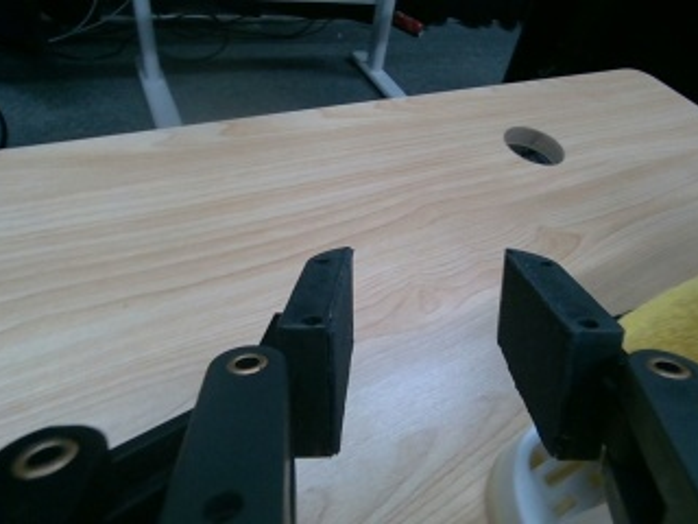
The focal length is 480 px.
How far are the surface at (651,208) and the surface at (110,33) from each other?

around 174.9 centimetres

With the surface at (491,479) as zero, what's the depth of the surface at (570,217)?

around 12.8 centimetres

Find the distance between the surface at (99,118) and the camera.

around 128.9 centimetres

